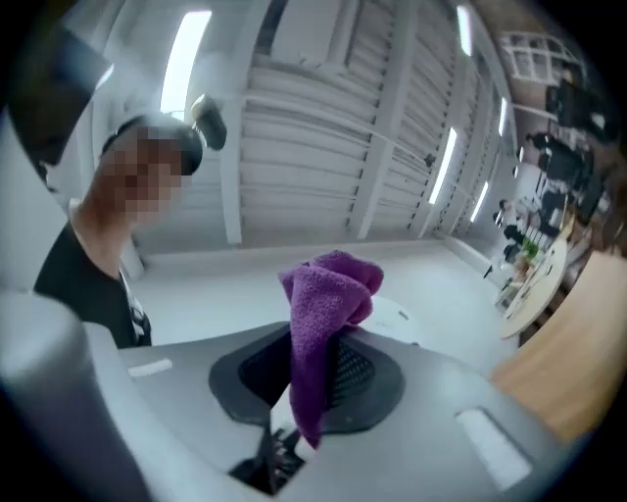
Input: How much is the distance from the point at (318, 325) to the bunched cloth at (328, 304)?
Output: 1.3 centimeters
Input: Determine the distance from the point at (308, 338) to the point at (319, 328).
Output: 0.9 centimeters
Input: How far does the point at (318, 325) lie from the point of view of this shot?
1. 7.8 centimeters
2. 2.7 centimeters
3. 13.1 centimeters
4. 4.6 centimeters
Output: 1
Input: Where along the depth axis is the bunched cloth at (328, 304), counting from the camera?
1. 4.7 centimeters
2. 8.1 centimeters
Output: 2
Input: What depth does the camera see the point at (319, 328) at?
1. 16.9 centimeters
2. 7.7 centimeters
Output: 2
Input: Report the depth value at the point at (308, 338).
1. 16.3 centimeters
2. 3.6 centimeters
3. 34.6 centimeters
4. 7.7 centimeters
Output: 4
